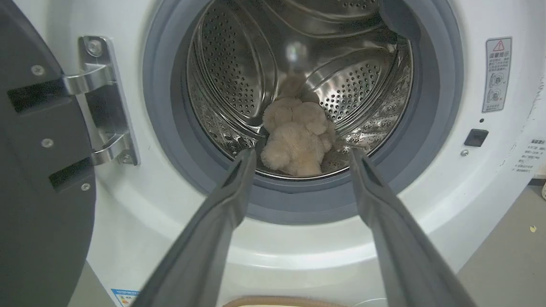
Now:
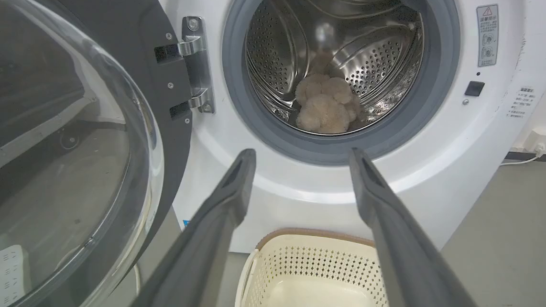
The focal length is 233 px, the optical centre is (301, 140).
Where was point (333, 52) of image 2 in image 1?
[306, 74]
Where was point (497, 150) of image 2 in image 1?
[498, 208]
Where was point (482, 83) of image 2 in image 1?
[485, 132]
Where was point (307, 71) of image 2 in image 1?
[276, 93]
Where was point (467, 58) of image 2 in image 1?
[470, 101]
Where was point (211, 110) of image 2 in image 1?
[133, 161]
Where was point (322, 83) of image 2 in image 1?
[292, 109]
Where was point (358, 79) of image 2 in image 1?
[334, 103]
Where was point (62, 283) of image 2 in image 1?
out of view
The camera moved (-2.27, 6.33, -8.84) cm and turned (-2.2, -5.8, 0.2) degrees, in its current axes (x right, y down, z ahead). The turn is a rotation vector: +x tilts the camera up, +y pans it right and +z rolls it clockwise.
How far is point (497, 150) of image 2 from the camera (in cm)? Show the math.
In image 1: (498, 208)
Lens distortion: too large to triangulate
Depth ~ 37.0 cm
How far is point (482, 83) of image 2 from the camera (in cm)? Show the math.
In image 1: (485, 132)
Lens distortion: too large to triangulate
Depth ~ 33.1 cm
